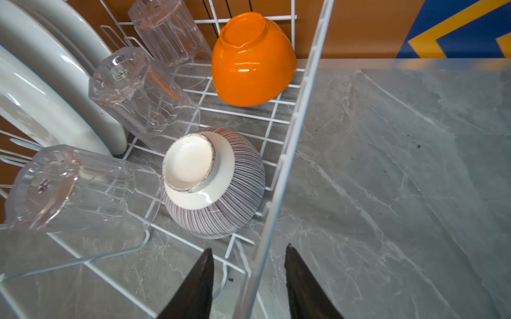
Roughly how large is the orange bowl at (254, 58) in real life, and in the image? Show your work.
Physical size ≈ 10.2 cm
Opposite edges: (211, 70), (291, 46)
Size in the image = √((291 − 211)² + (70 − 46)²) = 84 px
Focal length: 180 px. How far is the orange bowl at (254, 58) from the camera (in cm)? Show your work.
Depth = focal length × physical size ÷ size in the image = 180 × 10.2 ÷ 84 = 21.9 cm
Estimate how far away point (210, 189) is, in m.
0.148
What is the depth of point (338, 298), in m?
0.157
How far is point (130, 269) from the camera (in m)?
0.217
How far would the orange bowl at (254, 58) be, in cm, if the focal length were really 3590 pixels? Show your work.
Depth = focal length × physical size ÷ size in the image = 3590 × 10.2 ÷ 84 = 435.9 cm
